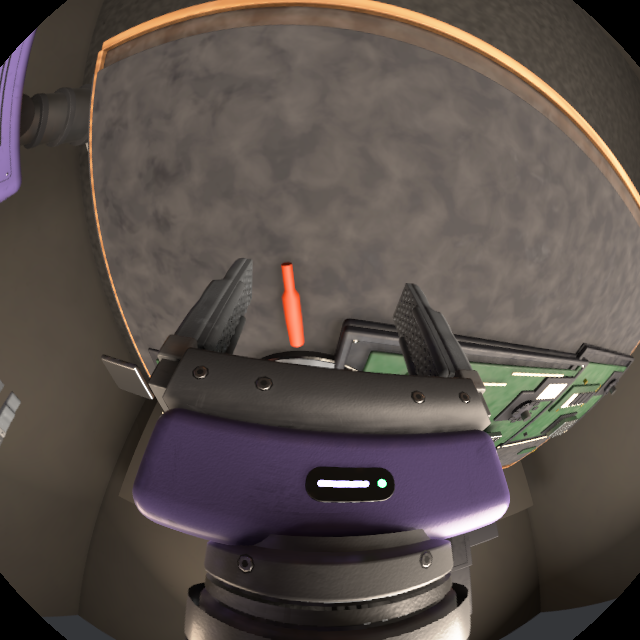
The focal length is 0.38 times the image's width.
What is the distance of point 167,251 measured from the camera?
300 mm

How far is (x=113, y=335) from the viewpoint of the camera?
136.4 centimetres

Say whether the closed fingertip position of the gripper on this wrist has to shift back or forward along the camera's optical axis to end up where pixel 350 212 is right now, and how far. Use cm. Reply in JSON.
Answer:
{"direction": "forward", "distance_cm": 11.4}

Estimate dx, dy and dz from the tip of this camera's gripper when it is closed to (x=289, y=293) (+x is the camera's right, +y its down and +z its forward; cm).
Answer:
(-4.5, -1.5, 16.7)

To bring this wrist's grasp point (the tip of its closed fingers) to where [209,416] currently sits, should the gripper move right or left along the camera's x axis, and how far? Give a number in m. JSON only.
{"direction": "left", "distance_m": 0.031}

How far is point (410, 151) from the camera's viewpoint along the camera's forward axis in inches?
8.45

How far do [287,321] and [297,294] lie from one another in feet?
0.143

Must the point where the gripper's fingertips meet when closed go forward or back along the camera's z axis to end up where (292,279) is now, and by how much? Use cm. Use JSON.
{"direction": "forward", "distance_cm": 16.0}

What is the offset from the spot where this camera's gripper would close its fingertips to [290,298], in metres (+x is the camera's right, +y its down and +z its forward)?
(-0.044, -0.009, 0.168)

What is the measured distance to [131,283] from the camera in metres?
0.333

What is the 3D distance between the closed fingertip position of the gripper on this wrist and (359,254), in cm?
16.5

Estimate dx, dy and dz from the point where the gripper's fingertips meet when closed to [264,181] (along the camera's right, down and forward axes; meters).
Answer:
(-0.068, -0.139, 0.093)

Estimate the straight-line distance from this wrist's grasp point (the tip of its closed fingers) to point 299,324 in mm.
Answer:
201

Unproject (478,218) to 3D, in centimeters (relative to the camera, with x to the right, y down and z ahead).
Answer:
(20.4, -13.1, 25.2)

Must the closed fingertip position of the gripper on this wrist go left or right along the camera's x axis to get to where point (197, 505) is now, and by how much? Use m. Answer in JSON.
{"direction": "left", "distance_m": 0.028}

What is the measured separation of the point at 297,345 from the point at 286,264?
0.419 feet

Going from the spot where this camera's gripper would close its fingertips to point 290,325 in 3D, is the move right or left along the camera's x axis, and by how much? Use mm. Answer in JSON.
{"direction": "left", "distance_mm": 47}

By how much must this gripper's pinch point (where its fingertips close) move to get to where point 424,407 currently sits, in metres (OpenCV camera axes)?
(0.024, 0.044, -0.091)

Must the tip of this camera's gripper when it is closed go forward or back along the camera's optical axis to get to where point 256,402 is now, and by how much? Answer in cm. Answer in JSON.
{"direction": "back", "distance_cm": 9.6}

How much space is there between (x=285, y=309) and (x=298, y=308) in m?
0.018
